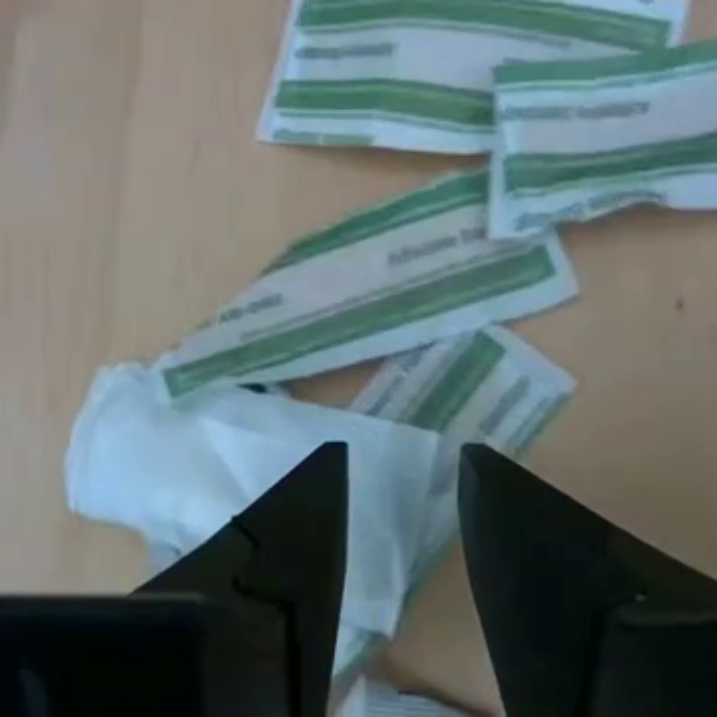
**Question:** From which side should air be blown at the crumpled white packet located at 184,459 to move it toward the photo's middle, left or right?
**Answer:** Left.

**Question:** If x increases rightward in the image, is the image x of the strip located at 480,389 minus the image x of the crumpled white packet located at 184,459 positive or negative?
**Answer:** Positive.

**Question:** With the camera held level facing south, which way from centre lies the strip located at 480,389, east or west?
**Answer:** West.

